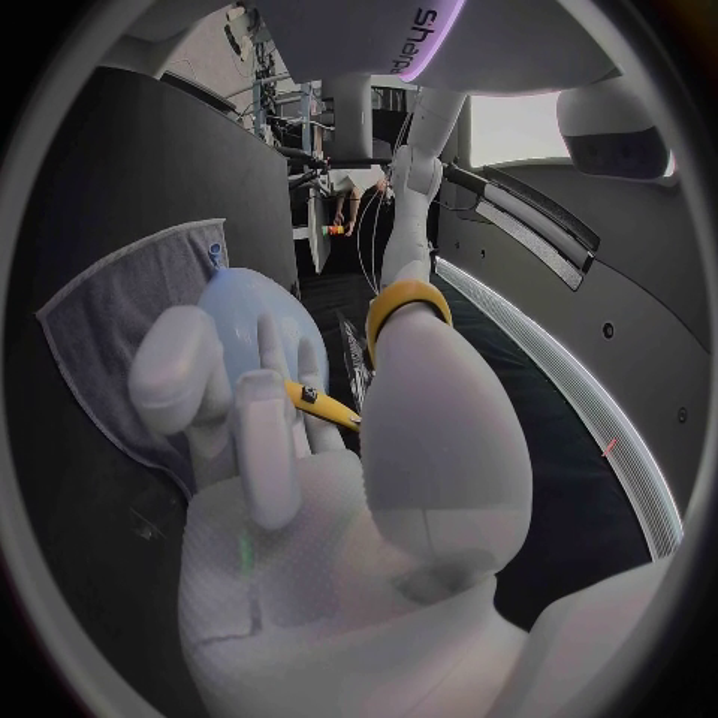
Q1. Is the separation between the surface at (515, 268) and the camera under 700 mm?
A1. no

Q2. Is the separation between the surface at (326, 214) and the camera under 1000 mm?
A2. no

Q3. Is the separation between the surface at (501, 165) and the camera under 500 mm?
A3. no

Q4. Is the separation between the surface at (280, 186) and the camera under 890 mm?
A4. yes

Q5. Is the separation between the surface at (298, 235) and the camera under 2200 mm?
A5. yes

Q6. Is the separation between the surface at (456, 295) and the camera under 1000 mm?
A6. no

